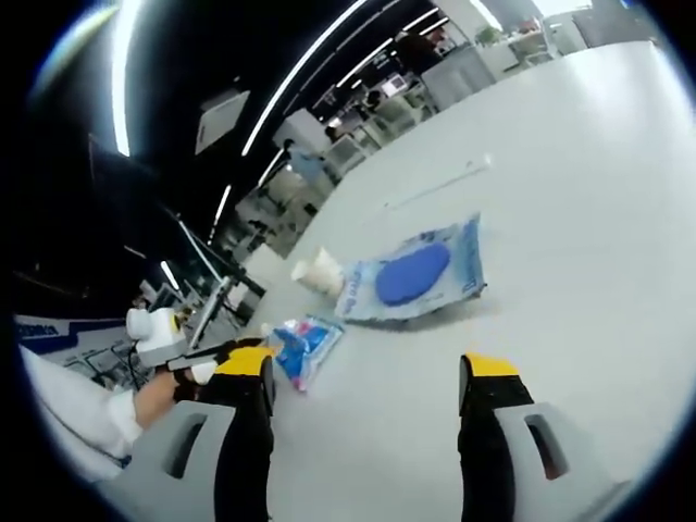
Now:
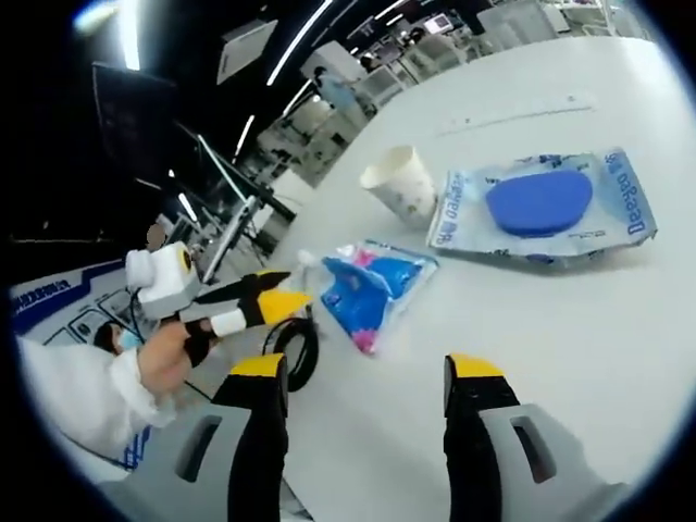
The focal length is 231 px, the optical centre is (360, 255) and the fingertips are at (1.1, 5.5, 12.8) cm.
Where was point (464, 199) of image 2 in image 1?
[363, 280]
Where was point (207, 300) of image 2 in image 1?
[192, 356]
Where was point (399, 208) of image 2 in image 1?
[318, 293]
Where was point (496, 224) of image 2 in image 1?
[379, 297]
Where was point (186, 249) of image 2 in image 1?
[175, 313]
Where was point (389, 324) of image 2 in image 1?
[312, 372]
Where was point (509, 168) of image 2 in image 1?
[396, 249]
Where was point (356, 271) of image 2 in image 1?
[294, 338]
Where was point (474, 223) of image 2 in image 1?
[368, 297]
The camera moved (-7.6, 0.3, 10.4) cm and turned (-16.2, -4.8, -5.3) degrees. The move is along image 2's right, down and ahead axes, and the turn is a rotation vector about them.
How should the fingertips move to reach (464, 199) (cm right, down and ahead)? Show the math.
Same point in image 1: (363, 280)
Lens distortion: too large to triangulate
Depth by eye: about 21.9 cm
Right of the camera: about 10.9 cm
Down from the camera: about -5.8 cm
Offset = (right, down, depth) - fingertips = (10.9, -5.8, 21.9) - (1.1, 5.5, 12.8) = (9.8, -11.3, 9.1) cm
If I closed now, would that point be between the fingertips? no
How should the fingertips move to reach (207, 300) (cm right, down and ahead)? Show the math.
Same point in image 1: (192, 356)
Lens distortion: too large to triangulate
Depth by eye: about 20.3 cm
Right of the camera: about -16.4 cm
Down from the camera: about 4.9 cm
Offset = (right, down, depth) - fingertips = (-16.4, 4.9, 20.3) - (1.1, 5.5, 12.8) = (-17.5, -0.6, 7.5) cm
If I closed now, would that point be between the fingertips? no
